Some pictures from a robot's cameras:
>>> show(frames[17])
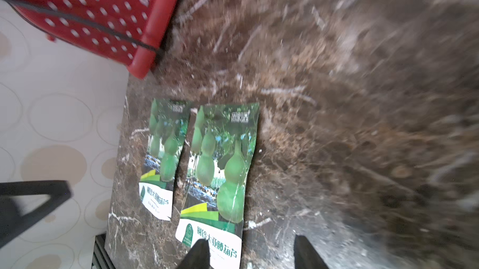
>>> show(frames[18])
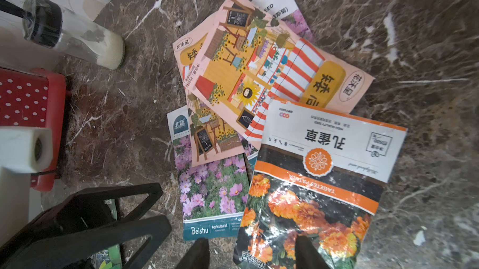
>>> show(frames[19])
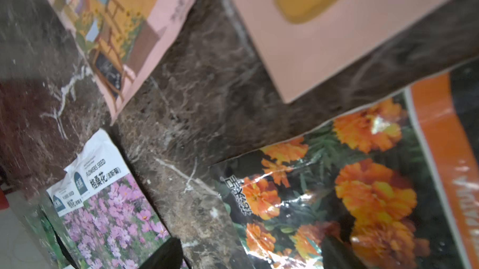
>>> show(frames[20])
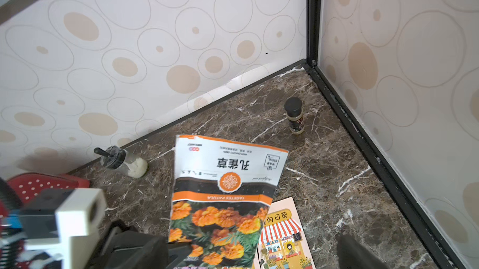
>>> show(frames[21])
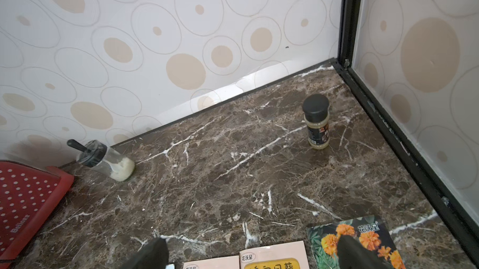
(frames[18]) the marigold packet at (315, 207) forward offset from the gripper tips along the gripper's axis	6.4 cm
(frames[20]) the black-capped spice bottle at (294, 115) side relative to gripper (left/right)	right
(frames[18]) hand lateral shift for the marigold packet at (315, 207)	right: 5.9 cm
